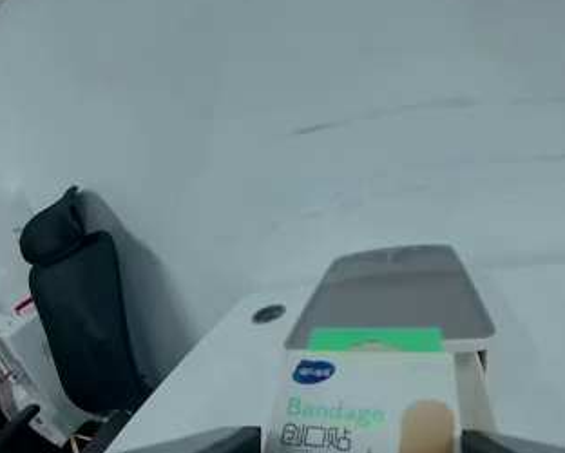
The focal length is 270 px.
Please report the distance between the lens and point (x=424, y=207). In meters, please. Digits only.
0.483
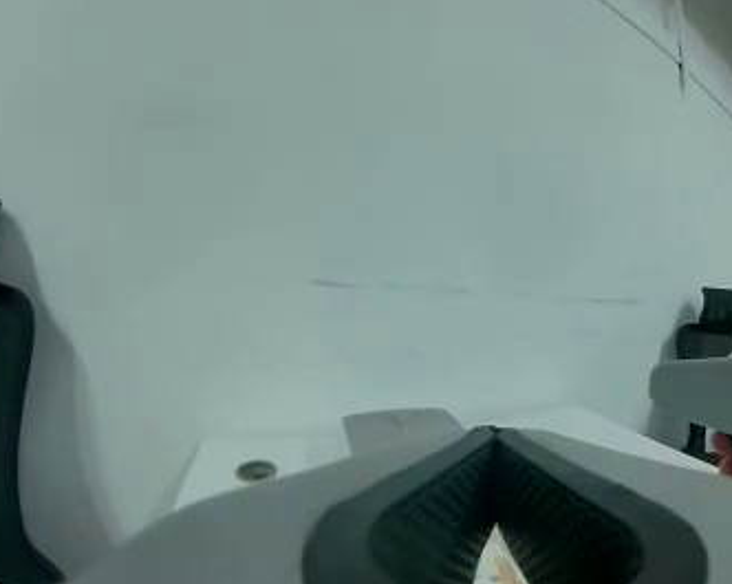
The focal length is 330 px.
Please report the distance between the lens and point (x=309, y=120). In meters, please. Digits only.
0.662
